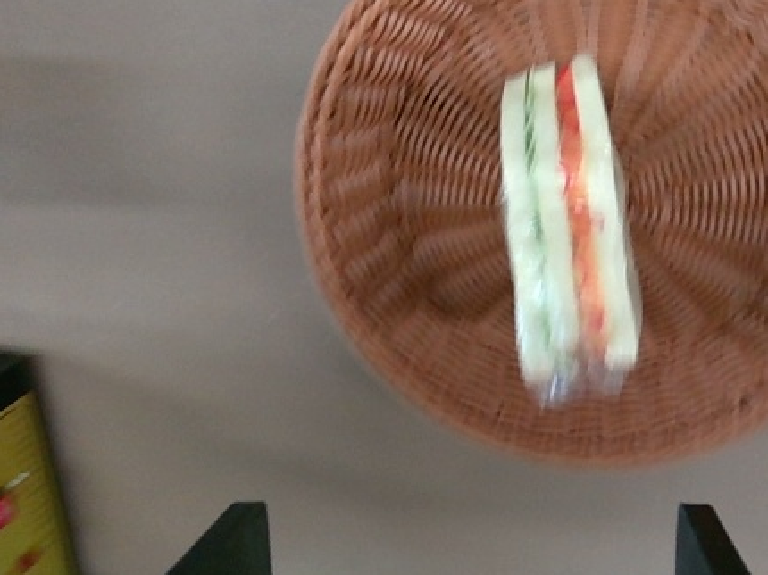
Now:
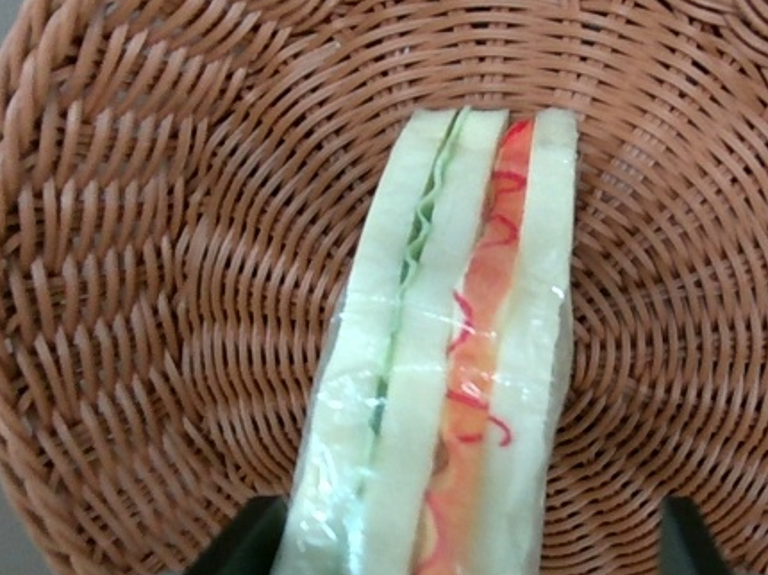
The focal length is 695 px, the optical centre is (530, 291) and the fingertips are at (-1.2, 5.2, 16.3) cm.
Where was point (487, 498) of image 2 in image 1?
[599, 253]
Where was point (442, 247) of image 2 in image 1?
[543, 146]
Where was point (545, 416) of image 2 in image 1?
[617, 211]
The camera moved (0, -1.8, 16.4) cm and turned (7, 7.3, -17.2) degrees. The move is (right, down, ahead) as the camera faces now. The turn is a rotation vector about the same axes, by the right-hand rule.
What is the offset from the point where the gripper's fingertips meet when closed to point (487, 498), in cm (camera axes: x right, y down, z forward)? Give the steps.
In image 1: (599, 253)
Lens distortion: small
With the camera's turn undone = (599, 253) rotated by (-7, -7.3, 17.2) degrees = (507, 346)
Shift in y = 346 - 498 = -152 px
Pixels from centre = 346 - 291 = 55 px
Depth = (focal length · move down - pixels from centre · move ahead) / shift = (695 · (-1.8) - 55 · 16.4) / (-152) = (-1251 - 902) / (-152) = -2153 / (-152) = 14.2 cm
Right of the camera = (x - centre x) · depth / focal length = (487 - 530) · 14.2 / 695 = -0.9 cm
Down from the camera = (y - centre y) · depth / focal length = (498 - 291) · 14.2 / 695 = 4.2 cm
Offset = (right, down, depth) - fingertips = (-0.9, 4.2, 14.2) - (-1.2, 5.2, 16.3) = (0.3, -1.0, -2.1) cm
Between the fingers? maybe
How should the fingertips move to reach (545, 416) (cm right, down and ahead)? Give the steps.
In image 1: (617, 211)
Lens distortion: small
With the camera's turn undone = (617, 211) rotated by (-7, -7.3, 17.2) degrees = (536, 311)
Shift in y = 311 - 416 = -105 px
Pixels from centre = 311 - 291 = 20 px
Depth = (focal length · move down - pixels from centre · move ahead) / shift = (695 · (-1.8) - 20 · 16.4) / (-105) = (-1251 - 328) / (-105) = -1579 / (-105) = 15.0 cm
Right of the camera = (x - centre x) · depth / focal length = (545 - 530) · 15.0 / 695 = 0.3 cm
Down from the camera = (y - centre y) · depth / focal length = (416 - 291) · 15.0 / 695 = 2.7 cm
Offset = (right, down, depth) - fingertips = (0.3, 2.7, 15.0) - (-1.2, 5.2, 16.3) = (1.5, -2.5, -1.3) cm
Between the fingers? no
